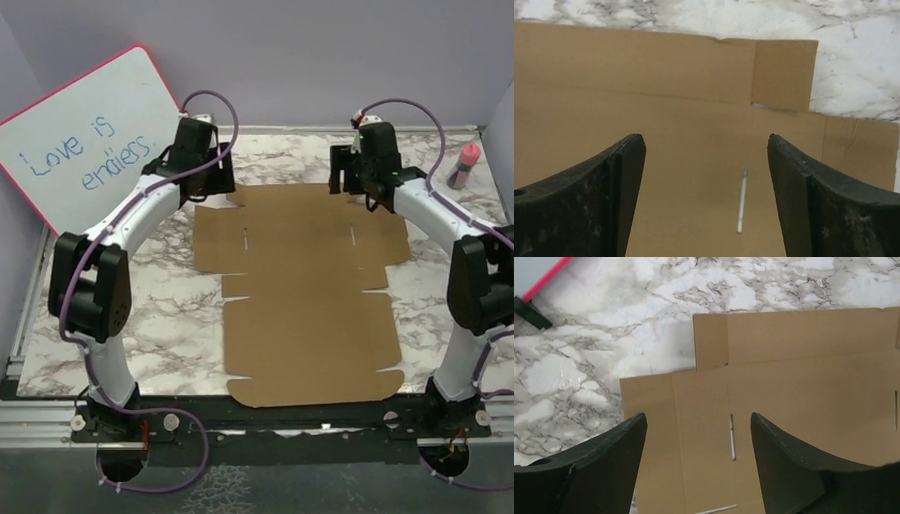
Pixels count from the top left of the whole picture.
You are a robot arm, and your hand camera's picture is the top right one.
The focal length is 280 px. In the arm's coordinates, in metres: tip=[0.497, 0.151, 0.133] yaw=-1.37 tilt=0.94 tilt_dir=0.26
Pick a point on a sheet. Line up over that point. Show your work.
Sheet: pixel (634, 103)
Where the gripper would land: (720, 132)
Offset right in the picture ~ -0.084 m
Offset up in the picture ~ 0.029 m
Picture right, in the arm's axes = (cos(yaw), sin(yaw)) = (cos(-1.37), sin(-1.37)) = (0.199, -0.980)
Picture up, in the arm's axes = (-sin(yaw), cos(yaw)) = (0.980, 0.199)
Move = offset right * picture right + offset up * picture up = -0.084 * (0.199, -0.980) + 0.029 * (0.980, 0.199) = (0.012, 0.088) m
Goal = tip + move = (0.497, 0.151) + (0.012, 0.088) = (0.509, 0.239) m
Distance to move = sqrt(0.012**2 + 0.088**2) = 0.089 m
Already lined up (within 0.02 m)? 0.089 >= 0.02, so no
